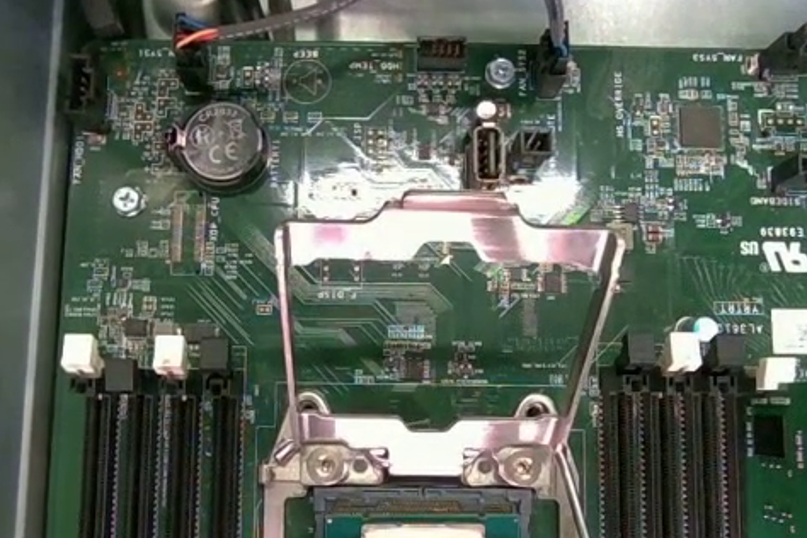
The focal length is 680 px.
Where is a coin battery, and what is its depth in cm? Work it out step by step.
Position in the image: (218, 143)
Edges: (189, 114), (256, 181)
Size in pixels = √((256 − 189)² + (181 − 114)²) = 95 px
True size ≈ 2.3 cm
Depth = focal length × true size ÷ size in pixels = 680 × 2.3 ÷ 95 = 16.5 cm
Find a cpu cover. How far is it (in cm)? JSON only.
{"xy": [455, 206], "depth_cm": 11.7}
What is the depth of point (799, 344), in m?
0.168
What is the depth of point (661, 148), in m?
0.173
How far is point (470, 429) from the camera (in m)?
0.155
